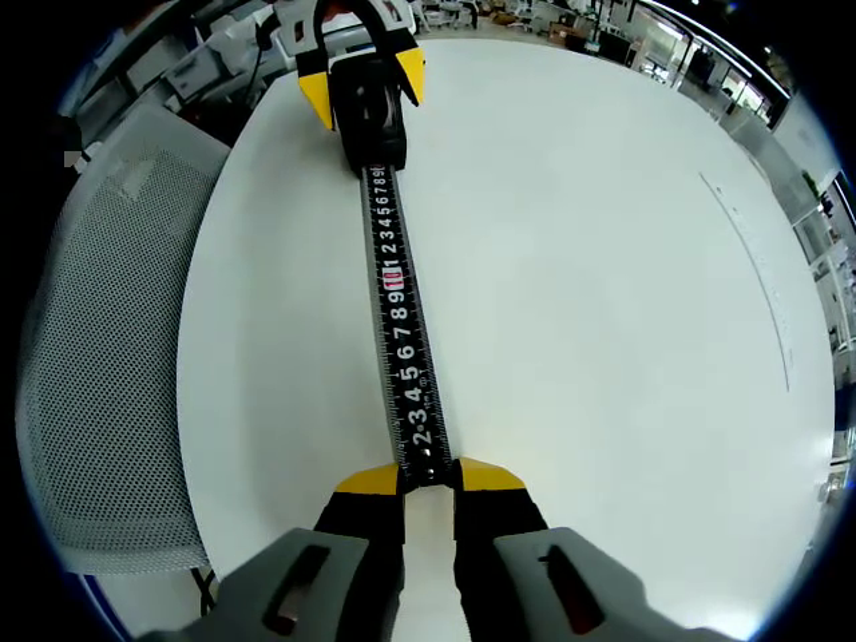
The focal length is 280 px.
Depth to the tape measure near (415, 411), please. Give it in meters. 0.121 meters
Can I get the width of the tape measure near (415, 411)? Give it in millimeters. 22 millimeters
